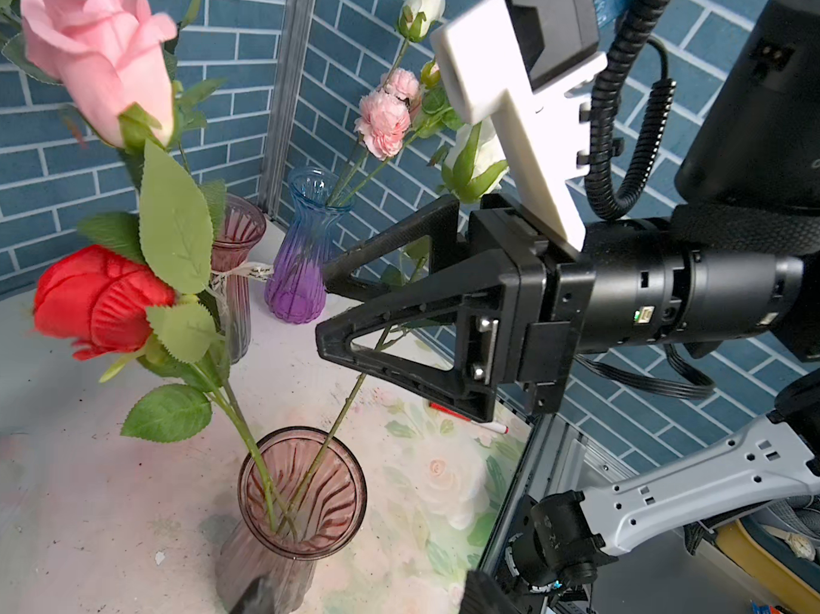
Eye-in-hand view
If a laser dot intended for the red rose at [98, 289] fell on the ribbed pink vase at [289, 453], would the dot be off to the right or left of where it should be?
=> Right.
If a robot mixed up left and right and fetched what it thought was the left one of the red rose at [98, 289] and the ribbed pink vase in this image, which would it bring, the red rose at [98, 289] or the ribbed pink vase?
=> The ribbed pink vase.
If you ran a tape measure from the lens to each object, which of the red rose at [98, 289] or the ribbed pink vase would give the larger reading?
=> The ribbed pink vase.
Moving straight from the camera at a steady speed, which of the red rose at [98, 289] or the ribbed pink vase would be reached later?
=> The ribbed pink vase.
